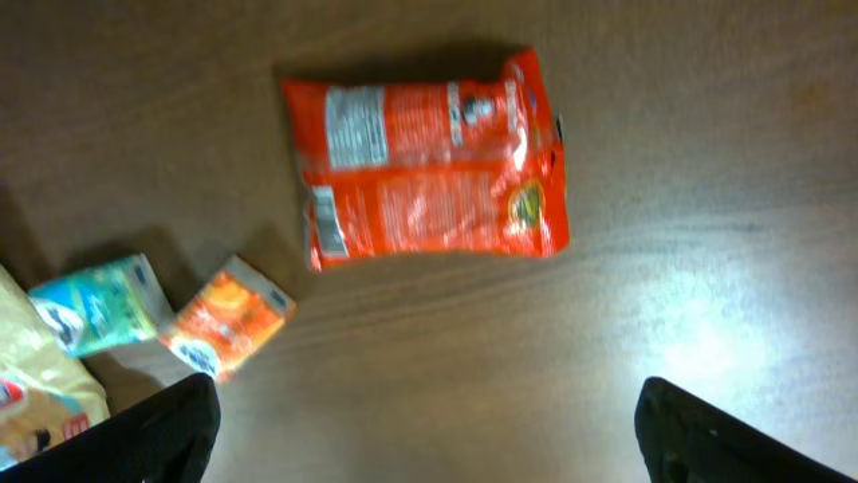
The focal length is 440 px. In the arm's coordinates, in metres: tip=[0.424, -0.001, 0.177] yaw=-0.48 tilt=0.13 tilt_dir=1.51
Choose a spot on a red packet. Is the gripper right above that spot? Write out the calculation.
Red packet: pixel (422, 158)
Where the gripper would land: (441, 220)
Offset right in the image ≈ -0.009 m
Offset up in the image ≈ 0.033 m
Image right, in the arm's axes = (cos(yaw), sin(yaw)) = (cos(-0.48), sin(-0.48)) = (0.887, -0.462)
Image up, in the arm's axes = (-sin(yaw), cos(yaw)) = (0.462, 0.887)
Move = offset right * image right + offset up * image up = -0.009 * (0.887, -0.462) + 0.033 * (0.462, 0.887) = (0.007, 0.033) m
Target = tip + move = (0.424, -0.001) + (0.007, 0.033) = (0.431, 0.032) m
Length of the move = sqrt(0.007^2 + 0.033^2) = 0.034 m
Lined up (within 0.02 m)? 0.034 >= 0.02, so no
